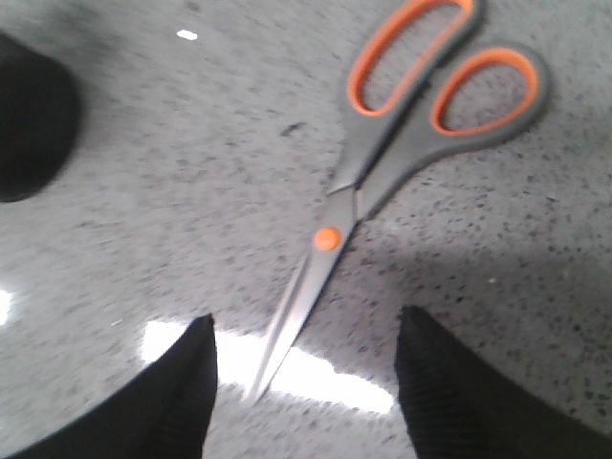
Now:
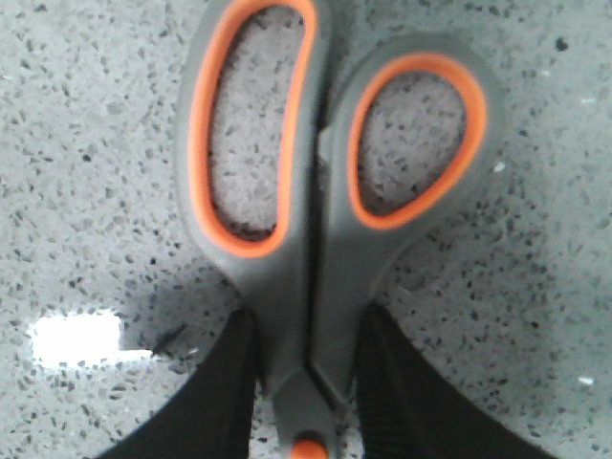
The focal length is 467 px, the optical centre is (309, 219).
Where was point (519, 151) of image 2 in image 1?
[528, 45]
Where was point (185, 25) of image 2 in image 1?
out of view
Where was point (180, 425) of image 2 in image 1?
on the gripper
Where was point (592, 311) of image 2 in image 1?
[563, 152]
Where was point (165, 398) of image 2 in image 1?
[280, 161]
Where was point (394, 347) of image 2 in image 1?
on the gripper
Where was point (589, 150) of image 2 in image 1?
[576, 49]
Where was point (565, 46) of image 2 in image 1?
out of view
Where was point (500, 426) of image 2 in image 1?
on the gripper
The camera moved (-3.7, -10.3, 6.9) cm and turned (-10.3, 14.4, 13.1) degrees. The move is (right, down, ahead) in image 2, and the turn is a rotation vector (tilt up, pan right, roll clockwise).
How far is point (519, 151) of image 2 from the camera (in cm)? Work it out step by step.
In image 1: (528, 45)
Lens distortion: small
Without the rotation = (528, 45) rotated by (10.3, -14.4, -13.1) degrees = (357, -75)
Disparity in y = -75 - 151 = -226 px
Pixels from centre = -75 - 219 = -294 px
Depth = (focal length * move down - pixels from centre * move ahead) / disparity = (467 * (-10.3) - (-294) * 6.9) / (-226) = (-4810.1 - (-2028.6)) / (-226) = -2781.5 / (-226) = 12.3 cm
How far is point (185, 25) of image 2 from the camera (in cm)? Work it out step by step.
In image 1: out of view, so can't triangulate
Estimated depth ~ 12.2 cm
